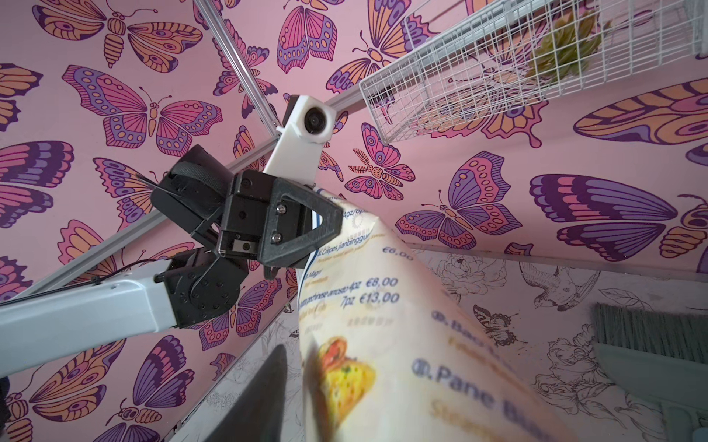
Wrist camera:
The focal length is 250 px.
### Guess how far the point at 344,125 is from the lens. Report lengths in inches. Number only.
24.7

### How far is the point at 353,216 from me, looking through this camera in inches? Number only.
5.9

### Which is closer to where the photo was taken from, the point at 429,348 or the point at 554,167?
point at 429,348

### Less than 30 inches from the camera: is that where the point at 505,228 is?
Yes.

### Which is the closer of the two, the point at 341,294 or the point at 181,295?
point at 341,294

